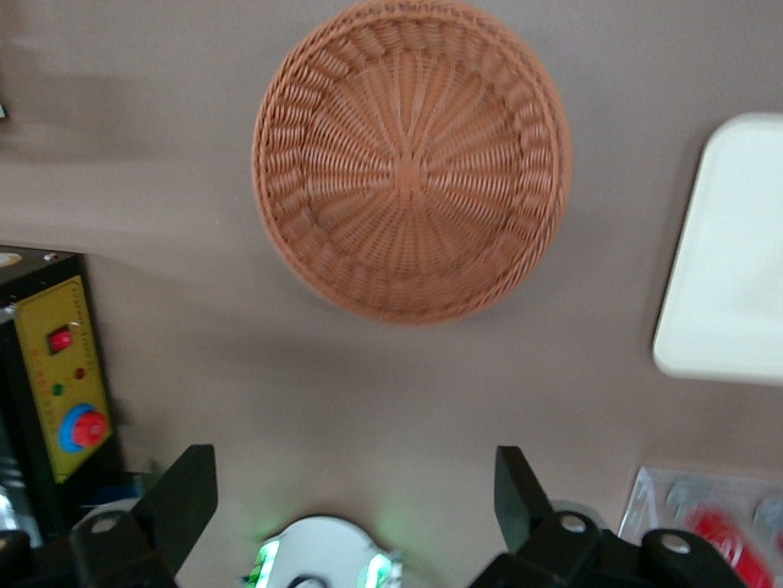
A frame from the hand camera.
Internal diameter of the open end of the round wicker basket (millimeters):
273 millimeters
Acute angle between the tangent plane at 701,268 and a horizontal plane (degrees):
1 degree
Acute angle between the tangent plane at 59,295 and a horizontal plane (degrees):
88 degrees
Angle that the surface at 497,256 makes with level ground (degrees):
55 degrees
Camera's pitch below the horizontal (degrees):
68 degrees
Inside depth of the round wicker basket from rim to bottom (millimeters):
50 millimeters
